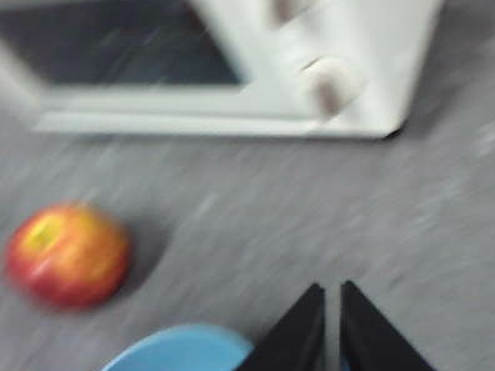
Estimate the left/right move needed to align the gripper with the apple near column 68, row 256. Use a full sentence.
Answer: I need to move sideways to line up with the apple near column 68, row 256, and the move is 6.7 inches to the left.
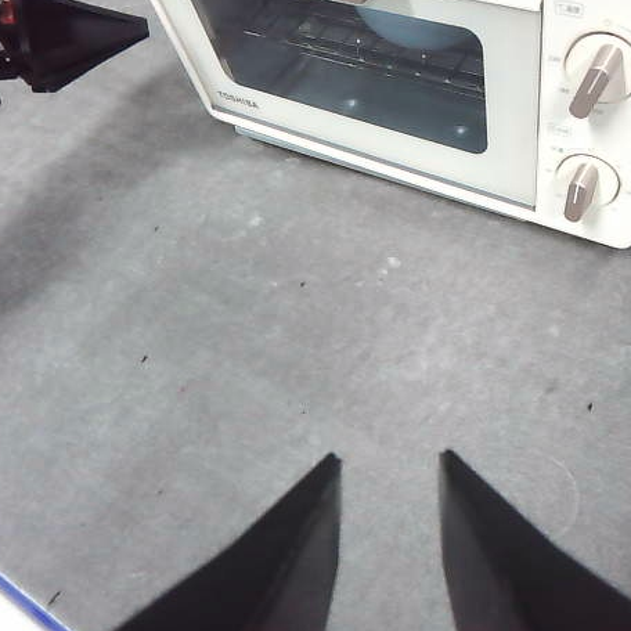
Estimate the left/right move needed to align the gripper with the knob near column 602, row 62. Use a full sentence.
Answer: I need to move sideways to line up with the knob near column 602, row 62, and the move is 3.8 inches to the right.
